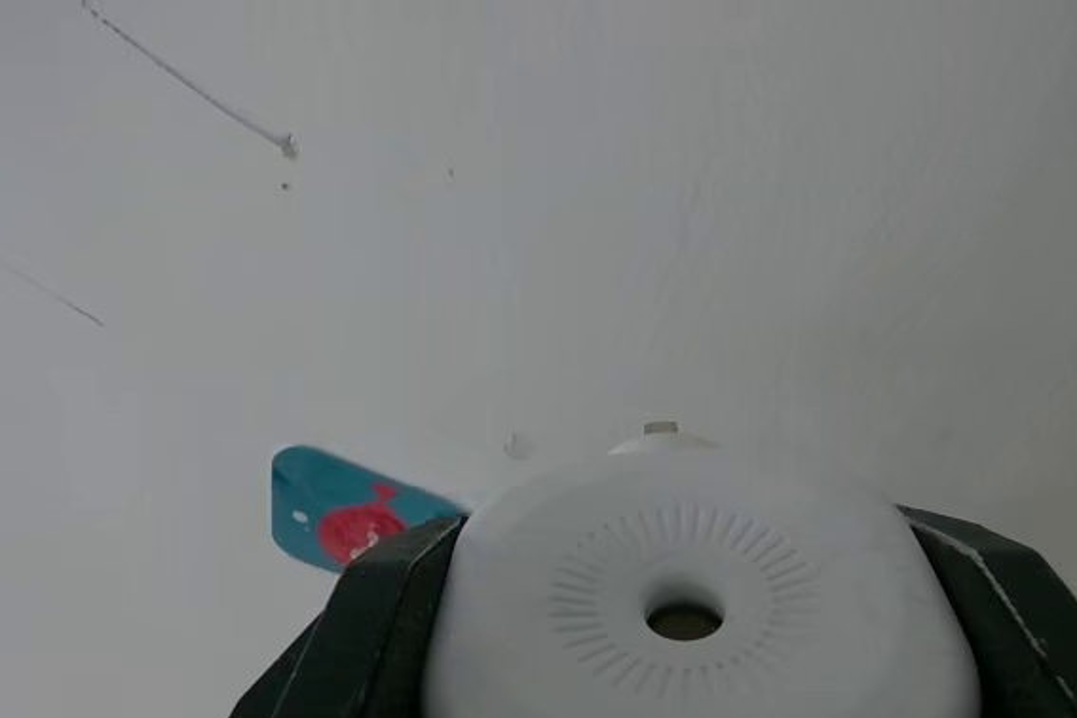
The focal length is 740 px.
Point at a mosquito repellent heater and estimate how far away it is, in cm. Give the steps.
Position in the image: (703, 694)
Edge pixels: (428, 668), (973, 668)
Span in pixels = 973 - 428 = 545 px
Physical span ≈ 5.2 cm
Distance = focal length * physical span / span in pixels = 740 * 5.2 / 545 = 7.1 cm
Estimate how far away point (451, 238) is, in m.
0.198
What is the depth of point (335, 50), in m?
0.171
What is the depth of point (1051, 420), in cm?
19.3
